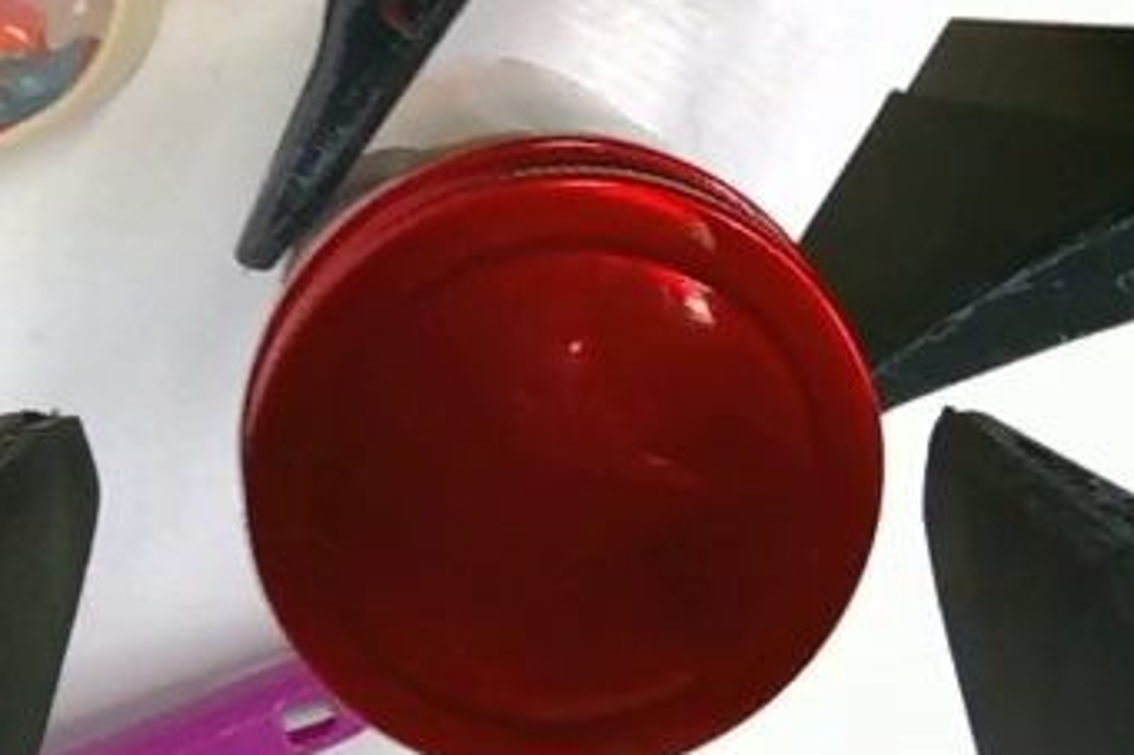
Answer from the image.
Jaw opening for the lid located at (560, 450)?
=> Maybe 6.3 cm.
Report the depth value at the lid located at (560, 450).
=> Estimated at 13.5 cm.
